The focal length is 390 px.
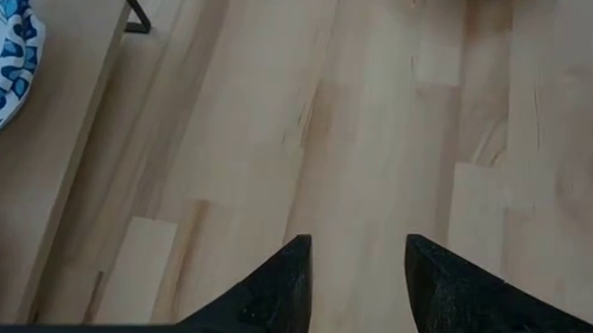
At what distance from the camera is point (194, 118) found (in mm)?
377

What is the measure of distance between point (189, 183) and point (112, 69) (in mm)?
149

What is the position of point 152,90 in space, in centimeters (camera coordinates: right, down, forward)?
(-13.9, -7.3, 39.1)

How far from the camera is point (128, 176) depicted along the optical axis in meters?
0.36

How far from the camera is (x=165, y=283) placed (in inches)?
12.79

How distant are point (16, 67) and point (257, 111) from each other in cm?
18.2

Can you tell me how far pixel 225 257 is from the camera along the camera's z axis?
1.081 ft

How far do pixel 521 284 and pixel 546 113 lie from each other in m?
0.17

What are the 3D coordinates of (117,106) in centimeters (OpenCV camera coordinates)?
(-17.1, -5.7, 38.7)

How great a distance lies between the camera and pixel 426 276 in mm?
85

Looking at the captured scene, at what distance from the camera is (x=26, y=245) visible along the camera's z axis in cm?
29.6

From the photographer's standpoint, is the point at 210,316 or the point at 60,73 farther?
the point at 60,73

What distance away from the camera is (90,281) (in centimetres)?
33.0

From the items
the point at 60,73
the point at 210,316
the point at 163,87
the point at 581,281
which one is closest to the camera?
the point at 210,316

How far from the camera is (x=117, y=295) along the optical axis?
324 millimetres

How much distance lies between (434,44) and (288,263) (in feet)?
1.21

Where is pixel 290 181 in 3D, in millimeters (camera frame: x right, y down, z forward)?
(-5, 14, 349)

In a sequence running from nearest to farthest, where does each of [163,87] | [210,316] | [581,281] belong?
[210,316]
[581,281]
[163,87]

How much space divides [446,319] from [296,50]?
35.6 cm

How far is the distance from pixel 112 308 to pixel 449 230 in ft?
0.95

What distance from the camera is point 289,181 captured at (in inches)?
13.76

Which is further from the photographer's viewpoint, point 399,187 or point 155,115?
point 155,115

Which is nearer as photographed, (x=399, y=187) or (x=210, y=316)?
(x=210, y=316)
